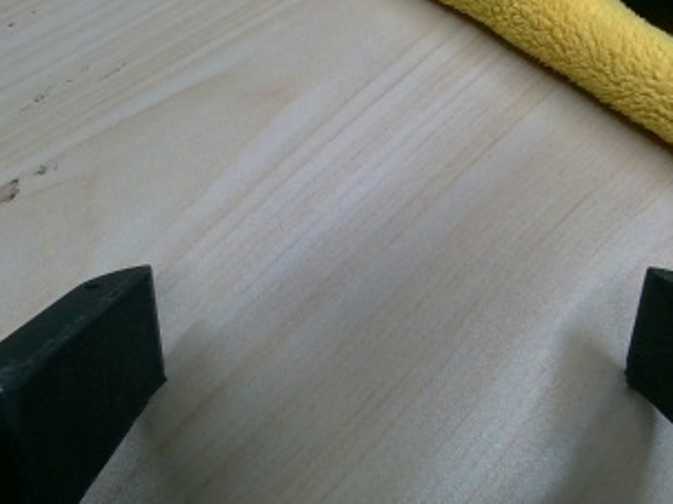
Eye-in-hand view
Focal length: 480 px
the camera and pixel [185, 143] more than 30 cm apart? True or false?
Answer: False.
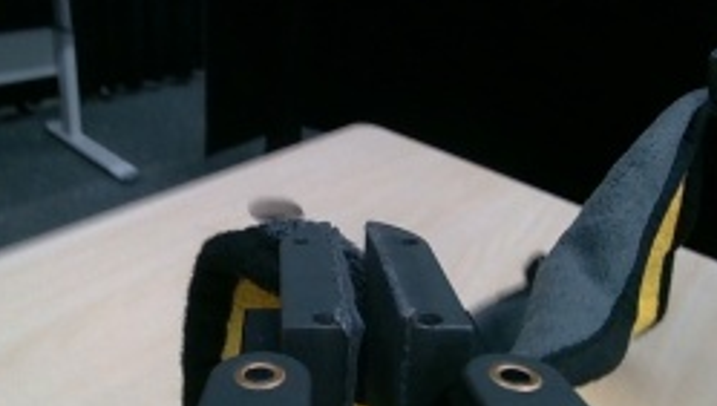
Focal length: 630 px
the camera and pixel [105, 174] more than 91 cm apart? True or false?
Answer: True.
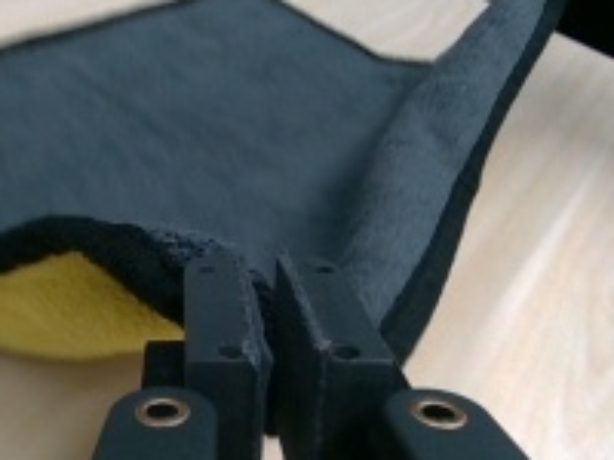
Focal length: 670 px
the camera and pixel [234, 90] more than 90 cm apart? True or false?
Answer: False.
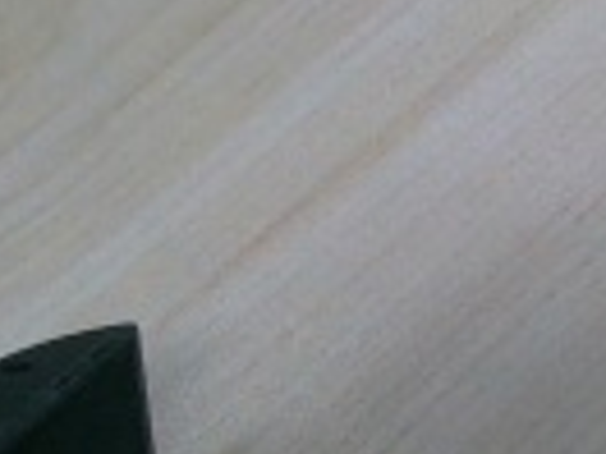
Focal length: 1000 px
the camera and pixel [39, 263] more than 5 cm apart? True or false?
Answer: True.
